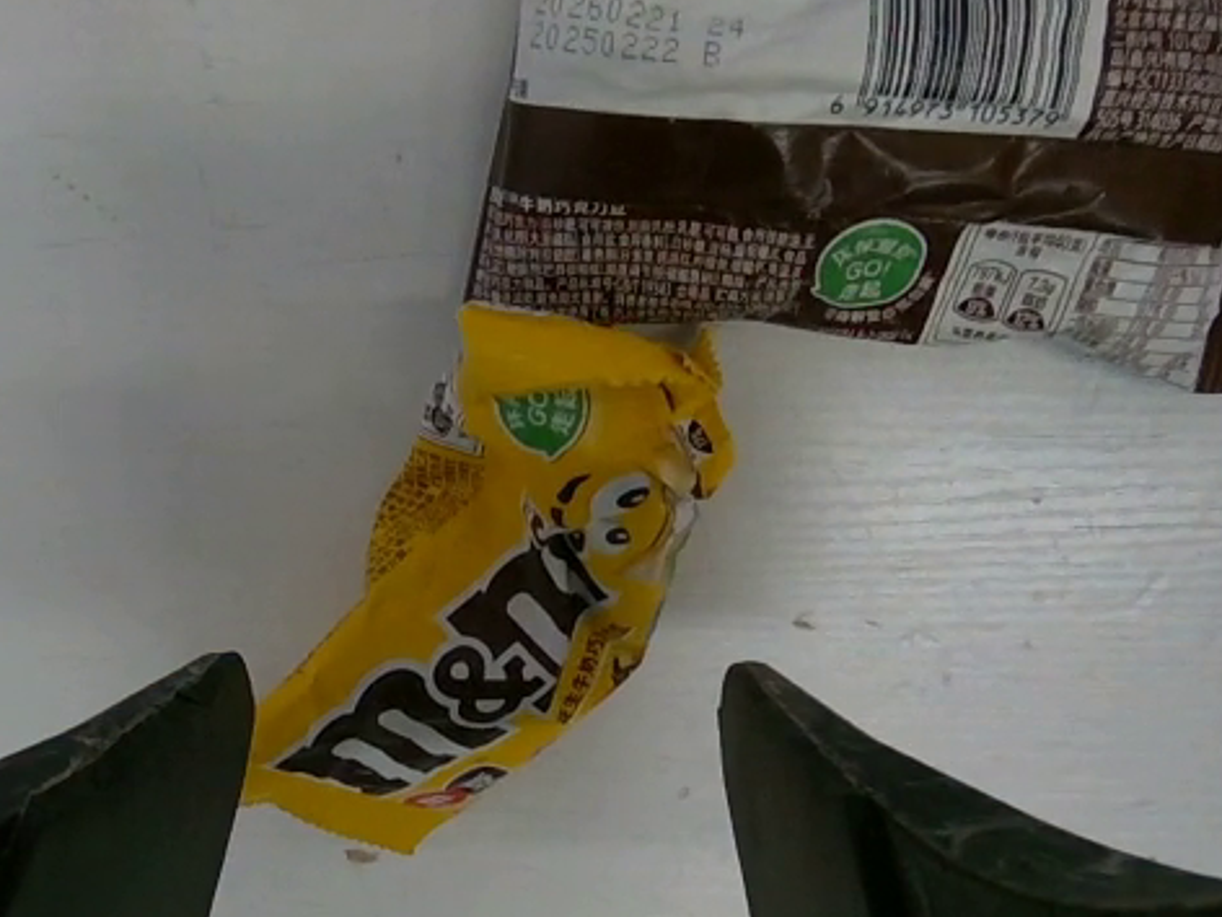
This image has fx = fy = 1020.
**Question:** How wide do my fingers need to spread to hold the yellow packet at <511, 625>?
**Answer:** 0.053 meters

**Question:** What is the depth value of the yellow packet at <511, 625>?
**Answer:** 0.165 meters

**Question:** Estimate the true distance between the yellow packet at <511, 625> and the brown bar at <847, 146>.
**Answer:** 0.086 meters

